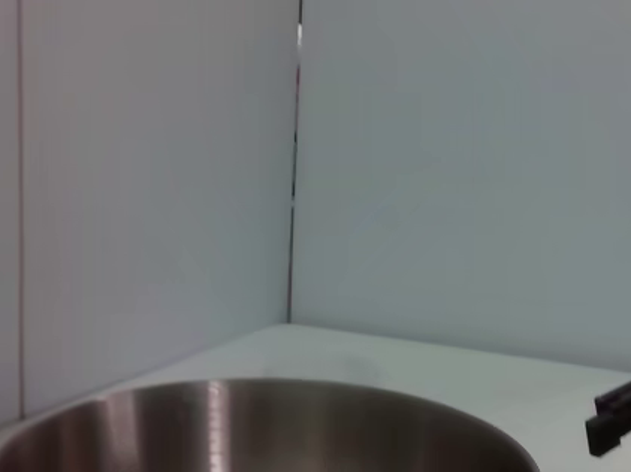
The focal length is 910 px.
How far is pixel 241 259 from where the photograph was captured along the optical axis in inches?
37.16

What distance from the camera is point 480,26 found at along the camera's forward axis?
3.116 ft

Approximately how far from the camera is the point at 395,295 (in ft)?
3.307

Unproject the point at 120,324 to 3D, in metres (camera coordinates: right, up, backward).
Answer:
(-0.162, -0.074, -0.762)

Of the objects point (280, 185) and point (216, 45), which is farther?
point (280, 185)

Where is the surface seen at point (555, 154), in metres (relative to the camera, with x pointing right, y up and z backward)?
(0.243, 0.082, -0.920)

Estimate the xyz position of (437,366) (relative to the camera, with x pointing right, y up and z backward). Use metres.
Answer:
(0.117, -0.126, -0.868)

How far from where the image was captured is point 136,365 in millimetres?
786

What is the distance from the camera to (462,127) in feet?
3.161

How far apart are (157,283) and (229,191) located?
0.145 metres

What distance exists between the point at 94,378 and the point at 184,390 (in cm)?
28.2

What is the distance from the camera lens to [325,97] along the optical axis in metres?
1.037

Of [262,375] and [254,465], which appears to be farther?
[262,375]

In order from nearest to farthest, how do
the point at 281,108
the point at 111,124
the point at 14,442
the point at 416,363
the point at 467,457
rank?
the point at 14,442, the point at 467,457, the point at 111,124, the point at 416,363, the point at 281,108

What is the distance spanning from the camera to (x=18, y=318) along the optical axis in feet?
2.148

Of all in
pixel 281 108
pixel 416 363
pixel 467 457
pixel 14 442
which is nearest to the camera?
pixel 14 442

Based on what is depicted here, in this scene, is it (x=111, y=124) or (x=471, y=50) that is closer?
(x=111, y=124)

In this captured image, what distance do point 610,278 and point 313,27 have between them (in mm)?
429

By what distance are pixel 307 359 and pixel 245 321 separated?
4.30 inches

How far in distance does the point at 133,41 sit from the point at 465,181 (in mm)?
384

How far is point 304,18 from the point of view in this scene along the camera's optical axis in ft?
3.418

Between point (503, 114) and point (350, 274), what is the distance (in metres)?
0.246

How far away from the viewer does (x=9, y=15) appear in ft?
2.078
